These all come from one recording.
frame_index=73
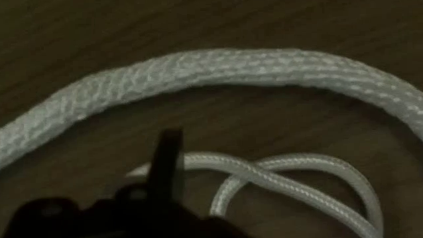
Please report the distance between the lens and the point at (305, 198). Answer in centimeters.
Estimated at 20 cm.
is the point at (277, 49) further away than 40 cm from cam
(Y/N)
N
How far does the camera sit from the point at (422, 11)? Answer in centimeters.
The depth is 18 cm.
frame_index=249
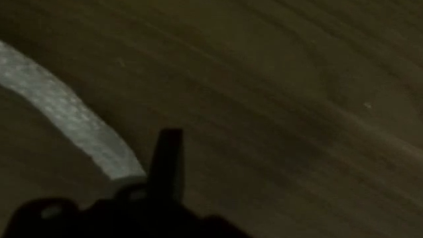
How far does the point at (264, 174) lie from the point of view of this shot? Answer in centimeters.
I'd say 22 cm.
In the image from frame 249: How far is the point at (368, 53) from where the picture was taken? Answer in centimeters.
It's about 19 cm away.
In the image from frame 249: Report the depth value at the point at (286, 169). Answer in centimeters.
22 cm, roughly.
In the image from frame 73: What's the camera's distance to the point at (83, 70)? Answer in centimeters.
19 cm, roughly.
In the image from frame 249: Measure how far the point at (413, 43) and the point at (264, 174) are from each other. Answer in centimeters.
roughly 8 cm
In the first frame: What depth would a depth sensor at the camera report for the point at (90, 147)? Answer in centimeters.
Close to 20 cm.
